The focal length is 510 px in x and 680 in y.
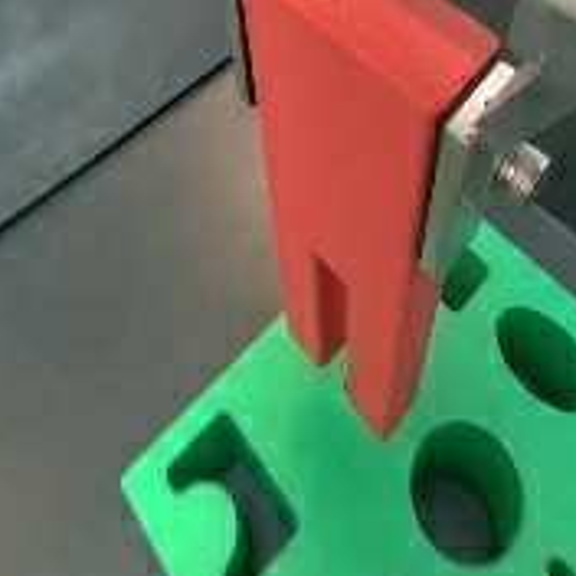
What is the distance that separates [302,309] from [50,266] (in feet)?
0.813

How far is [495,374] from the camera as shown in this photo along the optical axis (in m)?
0.265

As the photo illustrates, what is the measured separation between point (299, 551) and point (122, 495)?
0.409ft

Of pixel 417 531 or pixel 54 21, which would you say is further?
pixel 54 21

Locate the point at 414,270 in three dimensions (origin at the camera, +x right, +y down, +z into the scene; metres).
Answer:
(0.036, -0.004, 0.143)

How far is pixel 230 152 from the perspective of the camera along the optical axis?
430mm

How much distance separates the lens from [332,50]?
0.384ft

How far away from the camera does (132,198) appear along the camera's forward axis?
416mm

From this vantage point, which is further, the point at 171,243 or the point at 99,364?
the point at 171,243

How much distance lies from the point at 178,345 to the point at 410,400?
17.2 cm

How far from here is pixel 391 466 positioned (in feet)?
0.819

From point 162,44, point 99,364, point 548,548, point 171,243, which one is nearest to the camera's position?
point 548,548

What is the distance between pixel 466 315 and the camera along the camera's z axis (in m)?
0.282

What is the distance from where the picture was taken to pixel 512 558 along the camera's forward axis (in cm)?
22.5

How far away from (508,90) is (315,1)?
0.048 meters

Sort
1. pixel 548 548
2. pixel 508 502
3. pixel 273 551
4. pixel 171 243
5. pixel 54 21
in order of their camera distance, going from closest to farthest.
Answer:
pixel 548 548 < pixel 508 502 < pixel 273 551 < pixel 171 243 < pixel 54 21

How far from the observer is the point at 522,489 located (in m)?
0.238

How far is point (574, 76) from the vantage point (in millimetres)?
86

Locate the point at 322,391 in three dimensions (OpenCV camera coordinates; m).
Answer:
(0.018, 0.041, 0.271)

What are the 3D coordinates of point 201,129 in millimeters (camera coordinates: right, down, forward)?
(-75, -104, 445)

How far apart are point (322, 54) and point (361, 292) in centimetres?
6.8

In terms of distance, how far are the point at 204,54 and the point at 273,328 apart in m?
0.268

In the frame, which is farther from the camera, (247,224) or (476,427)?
(247,224)
